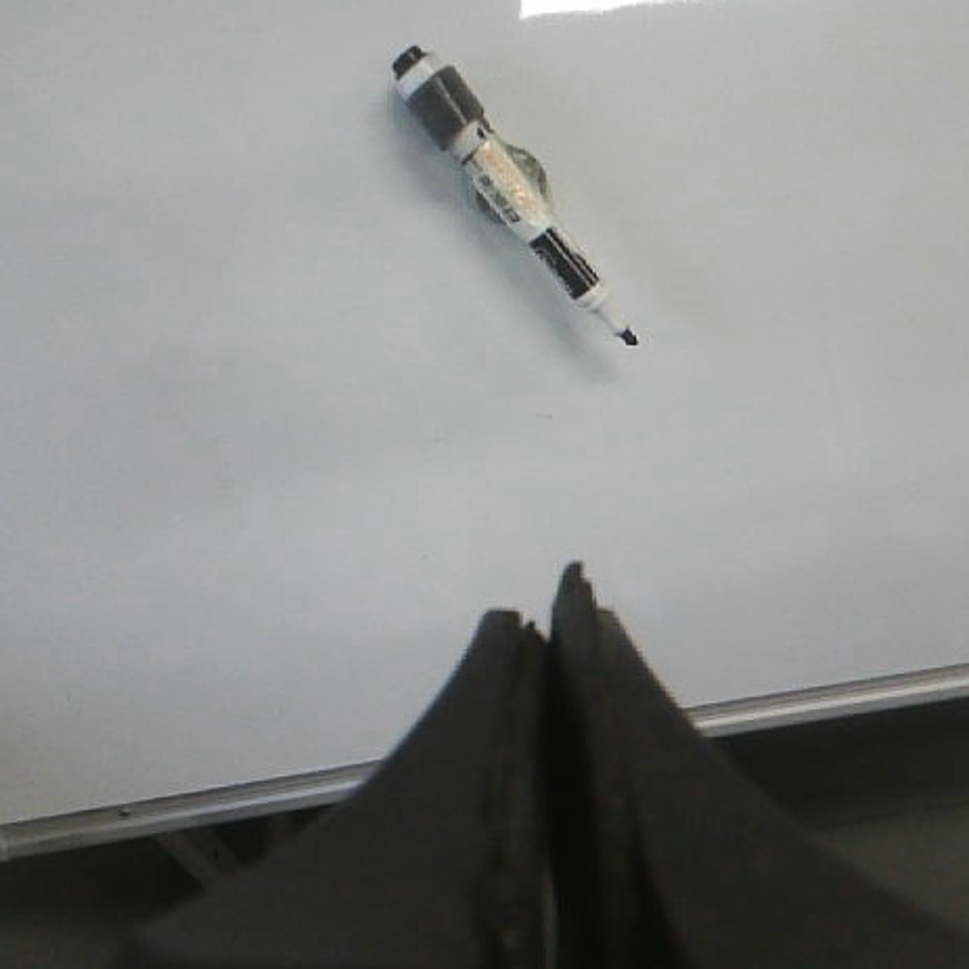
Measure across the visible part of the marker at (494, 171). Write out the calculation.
Actual size ≈ 13.0 cm
Opposite edges: (405, 53), (618, 336)
Size in the image = sqrt((618 - 405)^2 + (336 - 53)^2) = 354 px
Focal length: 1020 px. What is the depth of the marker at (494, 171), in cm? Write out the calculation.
Depth = focal length * actual size / size in the image = 1020 * 13.0 / 354 = 37.5 cm
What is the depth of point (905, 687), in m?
0.499
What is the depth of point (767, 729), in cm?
50.2
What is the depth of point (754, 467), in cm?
45.6
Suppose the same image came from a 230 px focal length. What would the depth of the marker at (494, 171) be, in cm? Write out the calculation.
Depth = focal length * actual size / size in the image = 230 * 13.0 / 354 = 8.4 cm
